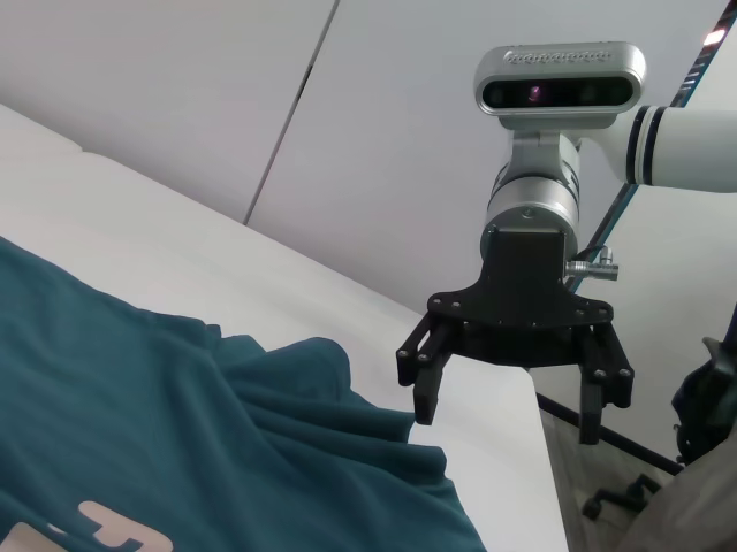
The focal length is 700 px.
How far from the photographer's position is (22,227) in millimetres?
574

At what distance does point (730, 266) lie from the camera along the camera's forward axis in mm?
2049

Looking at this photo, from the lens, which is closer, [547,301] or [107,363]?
[547,301]

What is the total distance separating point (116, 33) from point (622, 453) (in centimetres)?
220.1

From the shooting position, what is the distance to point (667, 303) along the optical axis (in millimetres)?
2116

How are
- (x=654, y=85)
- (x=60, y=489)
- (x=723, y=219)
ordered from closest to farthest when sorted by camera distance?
(x=60, y=489) → (x=654, y=85) → (x=723, y=219)

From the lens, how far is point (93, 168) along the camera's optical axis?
2.615 ft

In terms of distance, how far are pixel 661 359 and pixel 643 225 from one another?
43.2 cm

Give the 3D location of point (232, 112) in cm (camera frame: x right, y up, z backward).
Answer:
(-15.5, 20.3, -84.5)

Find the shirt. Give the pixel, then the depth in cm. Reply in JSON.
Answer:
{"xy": [173, 437], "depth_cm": 39.3}

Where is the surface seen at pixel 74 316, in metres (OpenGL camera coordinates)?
(-0.190, -0.024, -0.468)

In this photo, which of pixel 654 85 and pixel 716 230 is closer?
pixel 654 85

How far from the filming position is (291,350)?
50.5 cm

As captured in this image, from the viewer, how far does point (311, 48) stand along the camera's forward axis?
81.1 centimetres

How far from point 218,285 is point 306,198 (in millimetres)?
249

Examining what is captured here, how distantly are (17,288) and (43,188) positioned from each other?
0.232m

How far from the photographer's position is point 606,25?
0.756m

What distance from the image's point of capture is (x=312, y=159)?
2.774 feet
